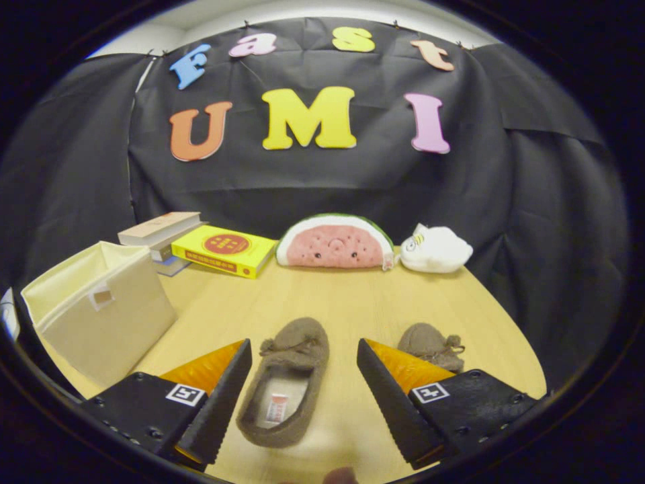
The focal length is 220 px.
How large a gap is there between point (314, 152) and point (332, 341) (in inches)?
28.21

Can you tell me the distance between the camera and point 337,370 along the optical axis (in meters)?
0.255

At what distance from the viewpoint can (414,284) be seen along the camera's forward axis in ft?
1.585

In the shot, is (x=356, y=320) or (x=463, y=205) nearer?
(x=356, y=320)

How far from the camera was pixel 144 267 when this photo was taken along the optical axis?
25.6 centimetres

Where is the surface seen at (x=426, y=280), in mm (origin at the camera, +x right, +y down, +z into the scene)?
(266, 111, 497)

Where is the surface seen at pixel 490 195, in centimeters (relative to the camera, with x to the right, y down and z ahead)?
(74.4, -23.4, 71.5)

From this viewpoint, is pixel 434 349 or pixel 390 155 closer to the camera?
pixel 434 349

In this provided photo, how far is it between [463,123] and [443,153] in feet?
0.749

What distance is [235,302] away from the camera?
405mm

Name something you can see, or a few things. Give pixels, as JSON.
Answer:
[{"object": "fabric storage box", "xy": [99, 312]}]

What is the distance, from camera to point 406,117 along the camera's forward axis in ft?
2.185

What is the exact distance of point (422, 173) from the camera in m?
0.750

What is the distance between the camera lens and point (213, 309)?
14.84 inches

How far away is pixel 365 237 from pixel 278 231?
17.52 inches

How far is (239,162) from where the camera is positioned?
2.540ft

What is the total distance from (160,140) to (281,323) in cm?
111.8

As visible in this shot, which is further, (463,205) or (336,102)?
(463,205)
